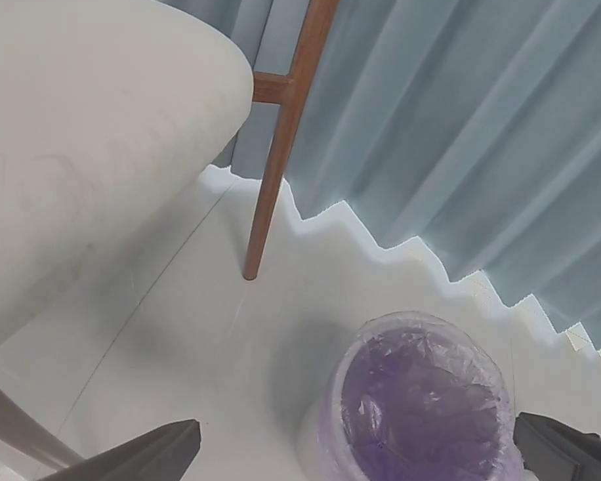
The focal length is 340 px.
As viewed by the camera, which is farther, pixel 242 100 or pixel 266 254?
pixel 266 254

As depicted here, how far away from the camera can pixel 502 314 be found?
79.2cm

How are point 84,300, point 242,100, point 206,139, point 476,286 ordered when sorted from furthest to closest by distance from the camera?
1. point 476,286
2. point 84,300
3. point 242,100
4. point 206,139

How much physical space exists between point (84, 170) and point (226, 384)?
1.495 feet

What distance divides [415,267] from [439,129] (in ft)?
1.183

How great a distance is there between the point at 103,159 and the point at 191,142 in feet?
0.186

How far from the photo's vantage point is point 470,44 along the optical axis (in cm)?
46.9

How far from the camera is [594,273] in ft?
2.130

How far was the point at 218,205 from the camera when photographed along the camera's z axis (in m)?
0.745

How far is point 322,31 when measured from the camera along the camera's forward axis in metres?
0.308

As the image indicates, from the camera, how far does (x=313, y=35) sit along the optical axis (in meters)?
0.311

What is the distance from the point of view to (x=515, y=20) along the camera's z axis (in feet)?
1.307

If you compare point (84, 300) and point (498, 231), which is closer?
point (84, 300)

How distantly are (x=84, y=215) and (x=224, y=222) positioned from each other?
23.11 inches

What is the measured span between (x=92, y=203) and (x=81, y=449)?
1.485 feet

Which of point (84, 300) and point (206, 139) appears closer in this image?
point (206, 139)

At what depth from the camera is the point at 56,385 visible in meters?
0.436

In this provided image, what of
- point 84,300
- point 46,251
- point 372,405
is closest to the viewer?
point 46,251

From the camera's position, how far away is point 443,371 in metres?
0.384

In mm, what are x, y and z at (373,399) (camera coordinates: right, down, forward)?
(103, 233, 459)

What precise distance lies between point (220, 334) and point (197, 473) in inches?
8.86

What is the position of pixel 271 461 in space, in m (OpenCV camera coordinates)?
(-0.052, 0.331, 0.458)

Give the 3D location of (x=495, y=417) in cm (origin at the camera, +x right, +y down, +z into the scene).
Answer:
(22.6, 21.1, 33.1)
